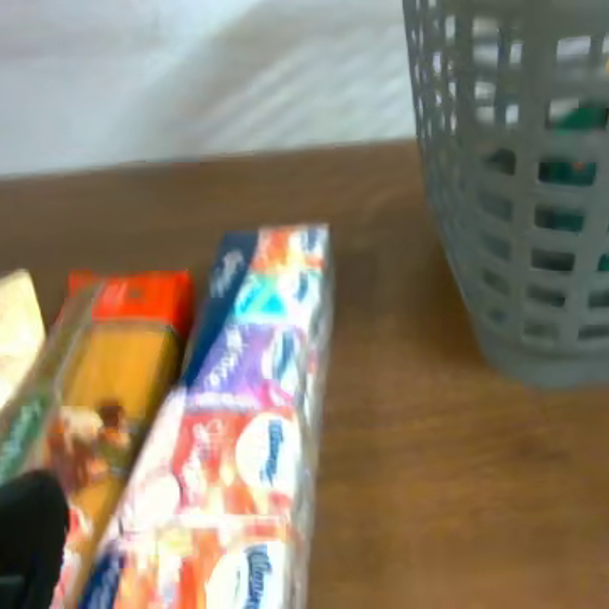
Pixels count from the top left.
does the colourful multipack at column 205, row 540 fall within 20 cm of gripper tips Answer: Yes.
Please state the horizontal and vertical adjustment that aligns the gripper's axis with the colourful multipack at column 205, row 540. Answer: Left: 5.5 cm, then down: 8.7 cm.
